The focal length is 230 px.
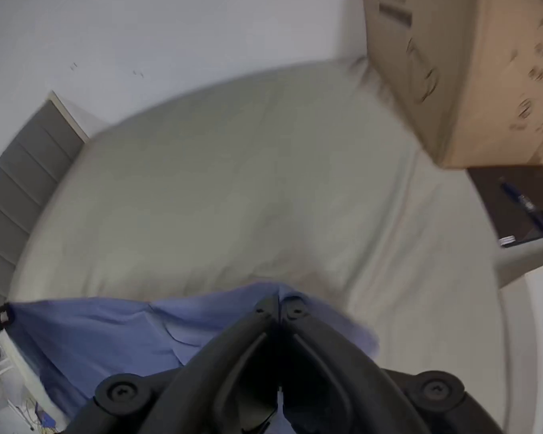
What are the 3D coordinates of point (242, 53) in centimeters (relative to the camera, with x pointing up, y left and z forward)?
(60.1, 11.2, 69.1)

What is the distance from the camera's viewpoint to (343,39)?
615 mm

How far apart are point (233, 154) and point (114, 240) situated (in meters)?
0.342

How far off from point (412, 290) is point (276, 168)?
309mm

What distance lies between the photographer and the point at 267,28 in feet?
1.994

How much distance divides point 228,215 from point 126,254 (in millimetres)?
244

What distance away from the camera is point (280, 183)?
40.0 cm

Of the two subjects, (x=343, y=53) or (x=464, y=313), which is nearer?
(x=464, y=313)

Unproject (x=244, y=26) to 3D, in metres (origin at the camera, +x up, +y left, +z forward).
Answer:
(0.657, 0.100, 0.602)

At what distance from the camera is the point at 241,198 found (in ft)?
1.329

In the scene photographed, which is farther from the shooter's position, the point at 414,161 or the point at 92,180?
the point at 92,180

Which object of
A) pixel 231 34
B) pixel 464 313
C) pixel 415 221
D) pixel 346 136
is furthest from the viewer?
pixel 231 34

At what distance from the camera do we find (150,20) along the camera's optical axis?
1.794 feet

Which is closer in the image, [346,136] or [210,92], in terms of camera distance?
[346,136]

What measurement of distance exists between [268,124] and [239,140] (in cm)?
8.1

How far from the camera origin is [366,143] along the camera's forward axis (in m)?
0.400

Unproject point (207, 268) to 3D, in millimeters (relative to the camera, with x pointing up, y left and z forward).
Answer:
(-81, 101, 345)

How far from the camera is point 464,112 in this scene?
22.8cm

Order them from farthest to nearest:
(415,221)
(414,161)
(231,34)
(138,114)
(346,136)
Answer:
(138,114), (231,34), (346,136), (414,161), (415,221)

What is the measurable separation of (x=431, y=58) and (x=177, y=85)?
91.3 cm

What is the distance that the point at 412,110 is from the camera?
392 millimetres

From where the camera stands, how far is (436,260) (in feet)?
0.843

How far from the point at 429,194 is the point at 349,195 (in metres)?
0.136
